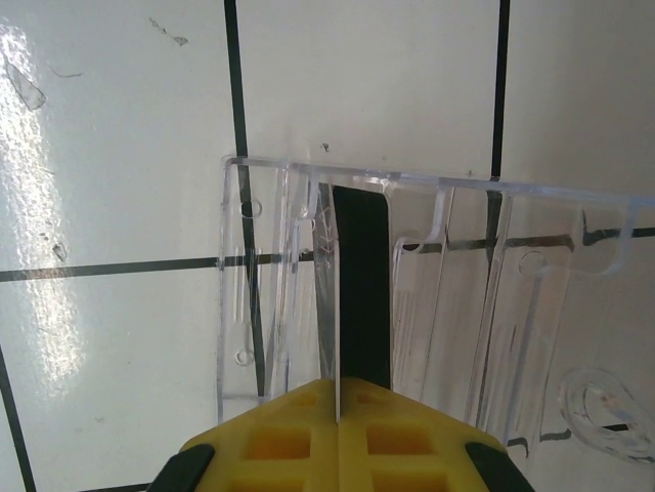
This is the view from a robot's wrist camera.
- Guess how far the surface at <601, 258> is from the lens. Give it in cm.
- From the lens, the surface at <601, 258> is about 17.8 centimetres away.
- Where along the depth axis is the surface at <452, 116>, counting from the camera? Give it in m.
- In camera coordinates, the surface at <452, 116> has a depth of 0.155 metres.
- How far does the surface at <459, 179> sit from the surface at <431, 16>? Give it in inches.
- The 3D distance between the surface at <431, 16> and the surface at <459, 179> comes to 2.4 inches.
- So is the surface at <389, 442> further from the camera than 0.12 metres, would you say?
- no
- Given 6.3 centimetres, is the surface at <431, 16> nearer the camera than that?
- no
